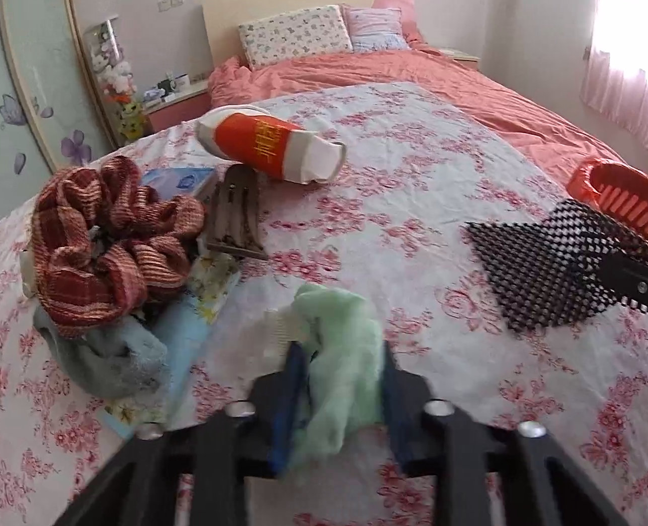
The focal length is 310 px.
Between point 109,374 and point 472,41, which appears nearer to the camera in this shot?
point 109,374

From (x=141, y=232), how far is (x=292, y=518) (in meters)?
0.141

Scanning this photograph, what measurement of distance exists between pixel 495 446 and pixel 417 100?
1.240 ft

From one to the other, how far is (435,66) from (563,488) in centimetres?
192.7

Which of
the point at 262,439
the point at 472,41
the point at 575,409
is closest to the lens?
the point at 262,439

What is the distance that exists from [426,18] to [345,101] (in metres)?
2.564

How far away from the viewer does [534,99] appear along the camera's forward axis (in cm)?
210.4

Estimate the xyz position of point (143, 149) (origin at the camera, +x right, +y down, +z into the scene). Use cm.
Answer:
(-22.9, -14.5, 32.4)

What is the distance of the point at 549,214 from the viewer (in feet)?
0.601

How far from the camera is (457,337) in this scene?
131 millimetres

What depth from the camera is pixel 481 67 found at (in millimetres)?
2328

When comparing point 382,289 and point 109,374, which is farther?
point 382,289

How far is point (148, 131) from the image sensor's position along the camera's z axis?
1.748 metres

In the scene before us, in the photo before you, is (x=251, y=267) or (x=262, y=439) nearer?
(x=262, y=439)

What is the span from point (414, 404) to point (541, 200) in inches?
8.06

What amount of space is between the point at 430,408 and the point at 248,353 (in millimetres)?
90

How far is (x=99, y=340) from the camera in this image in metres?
0.108

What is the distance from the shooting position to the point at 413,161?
234 millimetres

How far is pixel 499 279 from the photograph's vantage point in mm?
150

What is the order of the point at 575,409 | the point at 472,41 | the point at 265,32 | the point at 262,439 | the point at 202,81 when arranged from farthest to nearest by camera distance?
the point at 472,41
the point at 202,81
the point at 265,32
the point at 575,409
the point at 262,439

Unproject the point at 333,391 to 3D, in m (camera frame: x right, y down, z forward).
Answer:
(0.003, 0.042, 0.095)

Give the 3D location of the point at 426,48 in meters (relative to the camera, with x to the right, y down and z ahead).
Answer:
(0.694, -1.523, 1.709)

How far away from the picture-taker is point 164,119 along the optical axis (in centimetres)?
159.0
